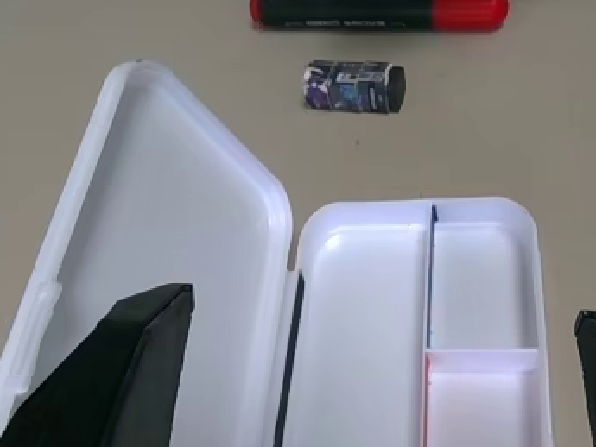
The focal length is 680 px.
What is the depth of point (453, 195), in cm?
26.9
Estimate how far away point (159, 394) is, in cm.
10.4
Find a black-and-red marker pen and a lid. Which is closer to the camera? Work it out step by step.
Black-and-red marker pen: at (363, 9), depth ~ 31.9 cm
Lid: at (168, 199), depth ~ 21.0 cm
Compare the depths: 21.0 < 31.9
Answer: lid
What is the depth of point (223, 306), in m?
0.22
